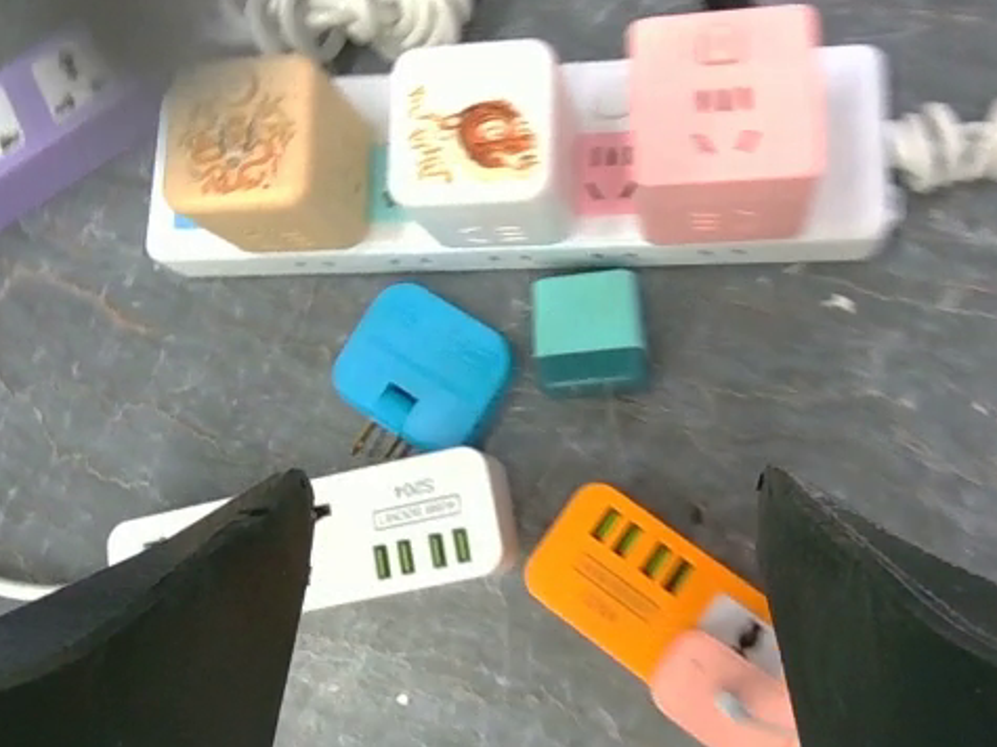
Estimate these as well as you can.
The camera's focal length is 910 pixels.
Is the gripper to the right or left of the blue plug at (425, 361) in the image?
Right.
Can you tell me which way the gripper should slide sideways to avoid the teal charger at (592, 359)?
Left.
